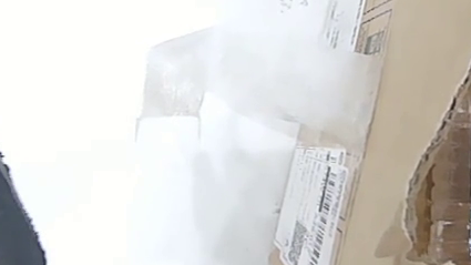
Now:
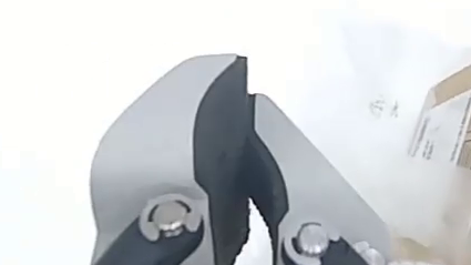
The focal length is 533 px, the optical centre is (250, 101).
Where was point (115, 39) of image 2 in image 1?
out of view
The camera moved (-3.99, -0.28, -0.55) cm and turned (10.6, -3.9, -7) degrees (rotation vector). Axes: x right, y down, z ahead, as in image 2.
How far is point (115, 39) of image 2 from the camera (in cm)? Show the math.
Match in image 1: out of view, so can't triangulate
Depth by eye ≈ 42.1 cm
